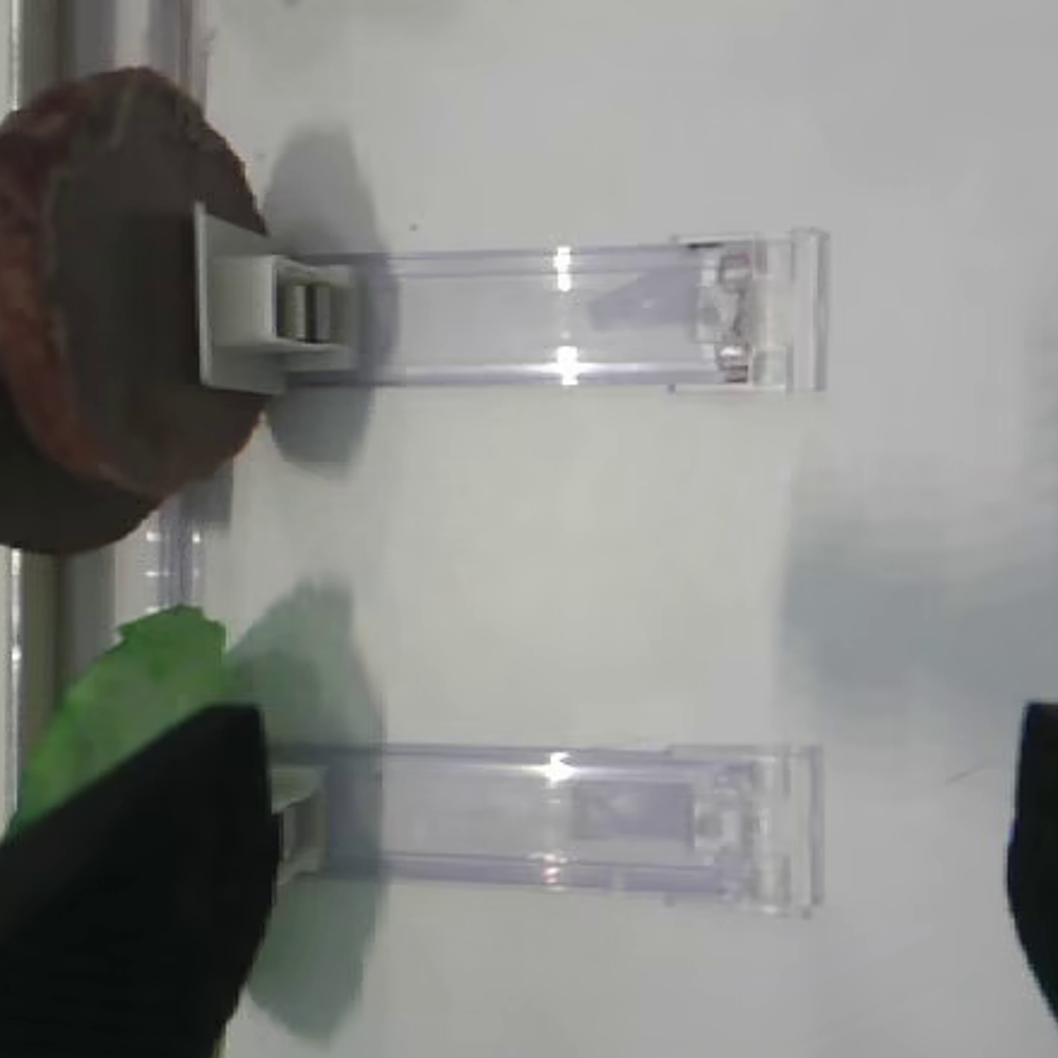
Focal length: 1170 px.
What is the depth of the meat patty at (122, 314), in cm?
23.5
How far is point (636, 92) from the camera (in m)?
0.285
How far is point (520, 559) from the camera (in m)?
0.296
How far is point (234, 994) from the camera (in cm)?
11.3
